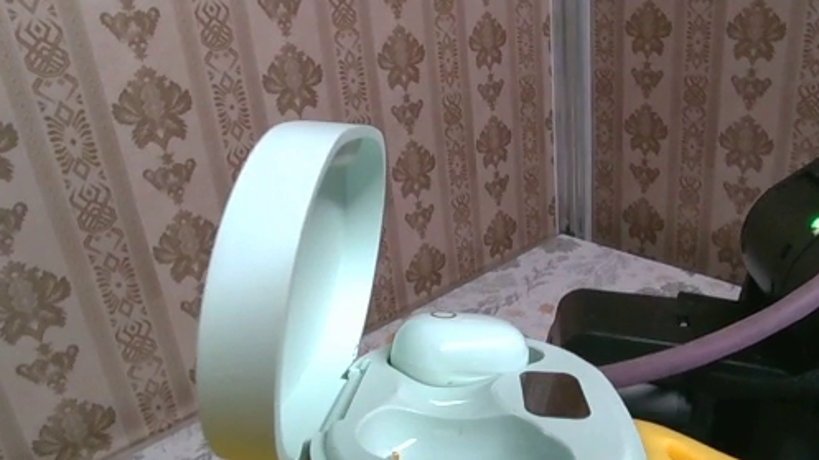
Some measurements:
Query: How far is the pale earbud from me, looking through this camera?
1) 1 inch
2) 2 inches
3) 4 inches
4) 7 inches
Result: 3
